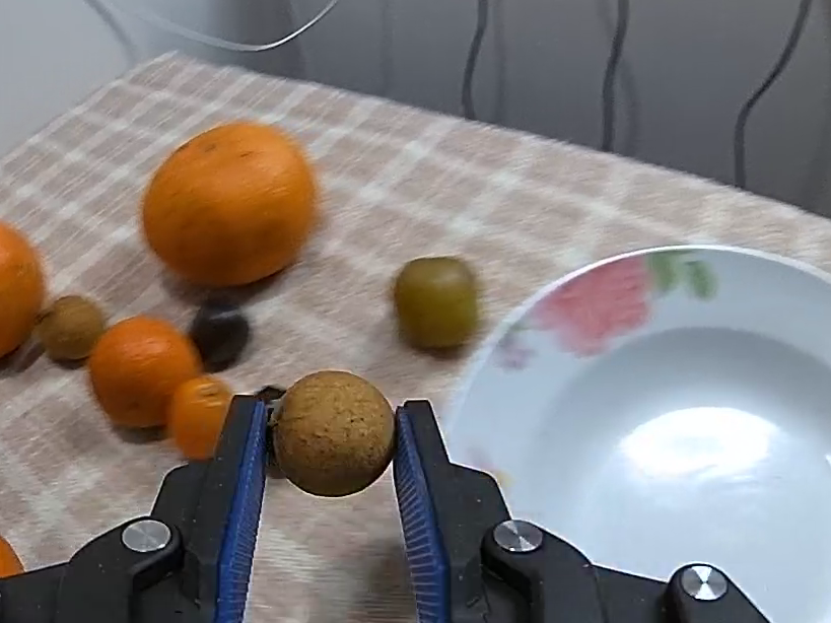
Starting at the small orange fruit located at [203, 416] in the picture, which horizontal direction leads toward the small brown round fruit located at [332, 446], left or right? -> right
Someone named the side of the green fruit located at [436, 301] that the small orange fruit located at [203, 416] is on and got it wrong. Which side did they name, left or right? -> right
Suppose a bug flipped the camera feed horizontally. Would the dark fruit located at [218, 330] then show up to the left or right of the green fruit located at [436, 301]? -> right
If the camera's near clipping plane were pushed steadily outward, which of the small orange fruit located at [203, 416] or the small brown round fruit located at [332, 446] would get clipped first? -> the small brown round fruit
